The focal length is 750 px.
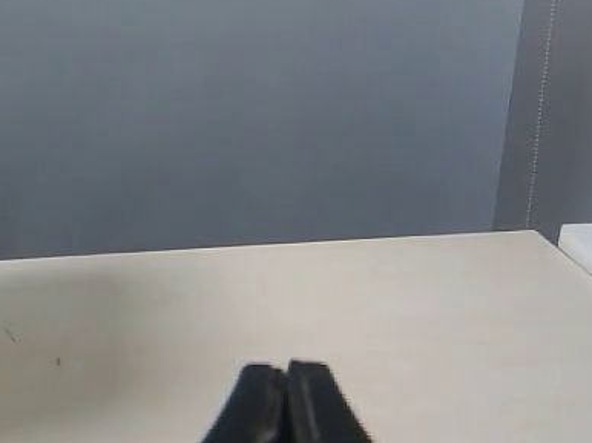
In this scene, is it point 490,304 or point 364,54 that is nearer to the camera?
point 490,304

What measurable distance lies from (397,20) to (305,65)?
0.129m

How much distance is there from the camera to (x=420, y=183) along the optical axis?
1.051 meters

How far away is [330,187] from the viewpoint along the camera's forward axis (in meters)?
1.023

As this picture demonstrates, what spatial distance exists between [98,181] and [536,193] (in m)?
0.617

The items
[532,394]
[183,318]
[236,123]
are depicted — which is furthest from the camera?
[236,123]

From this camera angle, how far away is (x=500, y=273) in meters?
0.662

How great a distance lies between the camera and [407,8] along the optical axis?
37.44 inches

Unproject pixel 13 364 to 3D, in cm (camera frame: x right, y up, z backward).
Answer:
(-19.7, -9.9, -52.8)

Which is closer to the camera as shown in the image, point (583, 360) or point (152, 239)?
point (583, 360)

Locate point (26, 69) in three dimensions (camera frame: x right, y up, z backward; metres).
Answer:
(-0.313, 0.177, -0.880)

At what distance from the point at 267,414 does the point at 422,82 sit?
36.86 inches

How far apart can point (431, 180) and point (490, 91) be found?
14.2cm

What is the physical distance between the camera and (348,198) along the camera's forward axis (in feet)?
3.397

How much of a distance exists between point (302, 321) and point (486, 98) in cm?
56.5

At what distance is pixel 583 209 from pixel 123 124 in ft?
2.044

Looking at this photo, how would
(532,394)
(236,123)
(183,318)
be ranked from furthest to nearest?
1. (236,123)
2. (183,318)
3. (532,394)

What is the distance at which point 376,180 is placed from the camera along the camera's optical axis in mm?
1034

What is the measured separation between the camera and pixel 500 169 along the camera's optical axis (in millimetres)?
1092

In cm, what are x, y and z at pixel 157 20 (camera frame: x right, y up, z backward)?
(-16.3, 23.7, -88.9)

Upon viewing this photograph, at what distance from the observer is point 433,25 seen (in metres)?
0.968

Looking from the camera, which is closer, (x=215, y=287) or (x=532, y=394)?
(x=532, y=394)

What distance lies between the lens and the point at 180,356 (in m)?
0.538
